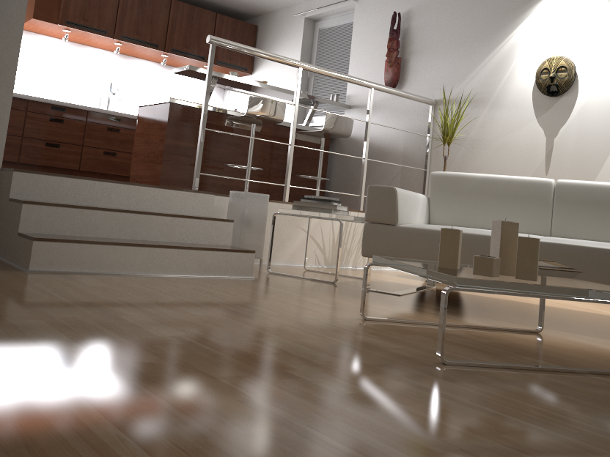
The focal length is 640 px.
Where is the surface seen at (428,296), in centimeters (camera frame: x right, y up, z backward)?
(68, -37, -367)

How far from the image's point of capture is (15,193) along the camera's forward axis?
3232 mm

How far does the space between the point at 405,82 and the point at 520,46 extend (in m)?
1.20

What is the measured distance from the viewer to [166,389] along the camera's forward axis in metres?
1.37

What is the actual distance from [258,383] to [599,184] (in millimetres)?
2839

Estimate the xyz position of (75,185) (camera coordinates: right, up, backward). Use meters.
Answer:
(-1.24, 0.23, -3.42)

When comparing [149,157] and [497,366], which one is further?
[149,157]

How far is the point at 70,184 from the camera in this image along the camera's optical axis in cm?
340

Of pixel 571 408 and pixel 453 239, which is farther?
pixel 453 239

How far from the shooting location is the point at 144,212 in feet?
11.2

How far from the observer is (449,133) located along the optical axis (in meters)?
4.81

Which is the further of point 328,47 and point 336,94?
point 328,47

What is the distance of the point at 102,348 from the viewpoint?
1633 mm

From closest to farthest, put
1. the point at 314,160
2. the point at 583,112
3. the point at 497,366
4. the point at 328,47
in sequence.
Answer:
1. the point at 497,366
2. the point at 583,112
3. the point at 314,160
4. the point at 328,47

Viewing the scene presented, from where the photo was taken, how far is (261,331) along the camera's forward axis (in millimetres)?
2104

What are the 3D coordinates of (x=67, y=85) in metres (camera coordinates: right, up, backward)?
(-2.70, 1.62, -7.06)

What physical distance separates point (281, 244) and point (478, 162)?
5.93ft

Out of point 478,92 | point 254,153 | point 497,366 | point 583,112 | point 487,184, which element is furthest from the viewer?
point 254,153

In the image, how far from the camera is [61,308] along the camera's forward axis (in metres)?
2.09

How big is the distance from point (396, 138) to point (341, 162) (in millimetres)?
761

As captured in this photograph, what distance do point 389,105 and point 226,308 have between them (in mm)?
4011

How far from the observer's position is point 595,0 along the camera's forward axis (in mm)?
4523

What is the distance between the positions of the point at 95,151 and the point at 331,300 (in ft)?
14.8
